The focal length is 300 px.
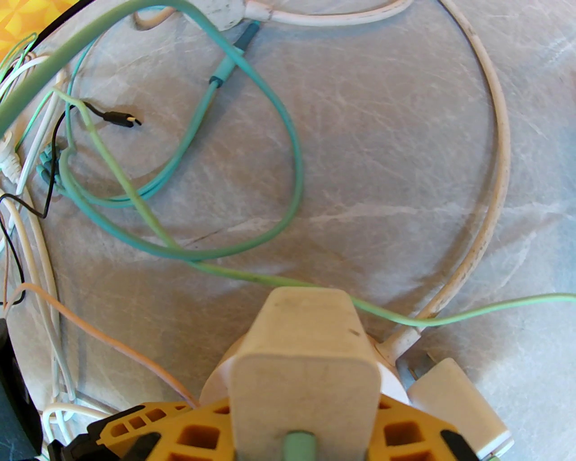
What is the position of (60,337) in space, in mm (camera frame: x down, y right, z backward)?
(66, -171, -162)

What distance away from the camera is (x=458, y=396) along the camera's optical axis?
0.329ft

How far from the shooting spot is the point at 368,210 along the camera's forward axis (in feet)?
0.44

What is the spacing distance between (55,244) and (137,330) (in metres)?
0.09

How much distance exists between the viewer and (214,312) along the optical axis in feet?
0.48

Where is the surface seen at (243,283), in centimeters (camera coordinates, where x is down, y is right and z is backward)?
(1.7, -2.3, -14.4)

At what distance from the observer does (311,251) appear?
0.456 feet

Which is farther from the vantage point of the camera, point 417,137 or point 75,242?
point 75,242

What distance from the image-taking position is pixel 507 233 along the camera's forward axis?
127mm

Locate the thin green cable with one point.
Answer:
(450, 318)

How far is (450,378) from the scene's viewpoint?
109mm

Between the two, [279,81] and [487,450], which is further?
[279,81]

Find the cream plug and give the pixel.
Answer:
(306, 342)

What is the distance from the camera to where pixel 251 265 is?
0.14 m

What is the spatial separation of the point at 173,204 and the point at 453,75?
165 millimetres

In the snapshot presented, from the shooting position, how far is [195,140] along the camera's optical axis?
0.460ft

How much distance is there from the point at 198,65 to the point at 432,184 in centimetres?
13.8

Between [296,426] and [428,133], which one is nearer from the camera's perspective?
[296,426]

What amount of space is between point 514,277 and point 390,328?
7.7cm
